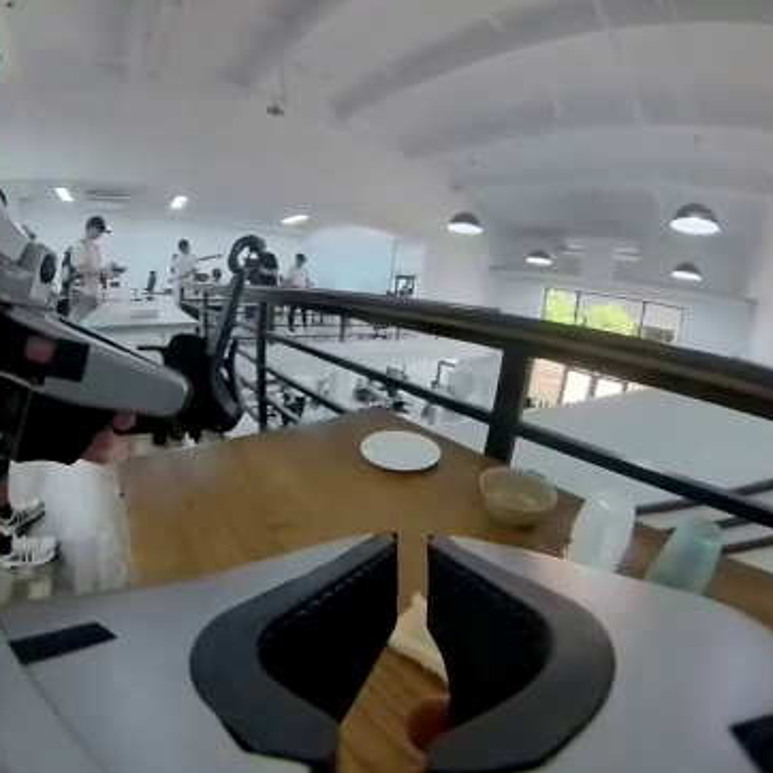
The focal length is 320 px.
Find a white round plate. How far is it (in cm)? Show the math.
Location: (400, 451)
Endpoints: (361, 451), (438, 451)
Span in pixels = 438 - 361 = 77 px
Actual span: about 14.8 cm
Distance from the camera = focal length * actual span / span in pixels = 320 * 14.8 / 77 = 61.5 cm
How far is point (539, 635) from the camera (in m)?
0.05
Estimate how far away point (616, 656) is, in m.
0.04
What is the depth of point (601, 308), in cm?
488.9
